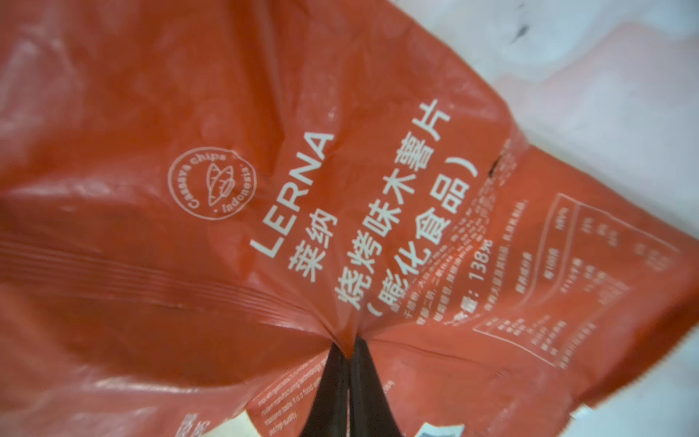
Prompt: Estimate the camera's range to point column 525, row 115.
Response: Roughly 10.8 cm from the viewpoint.

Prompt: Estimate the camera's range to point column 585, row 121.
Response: Roughly 10.7 cm from the viewpoint.

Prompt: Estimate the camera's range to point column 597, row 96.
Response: Roughly 10.5 cm from the viewpoint.

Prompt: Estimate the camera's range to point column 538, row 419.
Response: Roughly 14.1 cm from the viewpoint.

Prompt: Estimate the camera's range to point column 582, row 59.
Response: Roughly 10.3 cm from the viewpoint.

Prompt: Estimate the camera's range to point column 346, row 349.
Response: Roughly 8.8 cm from the viewpoint.

